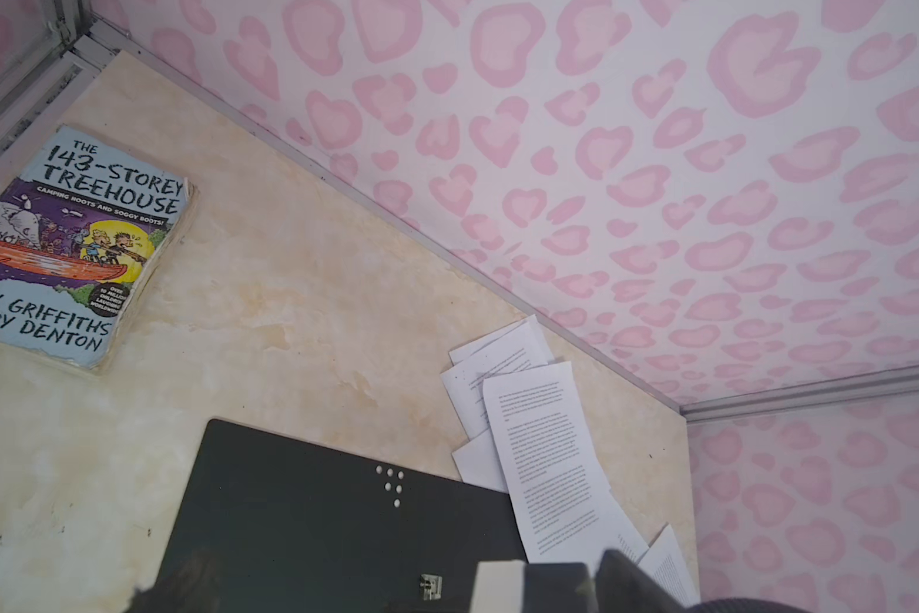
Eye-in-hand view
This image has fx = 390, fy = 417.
| the cover at <43, 277> depth from viewpoint (mm) | 325 |
| the cover at <43, 277> horizontal offset from tool tip (mm; count right as positive) | -292 |
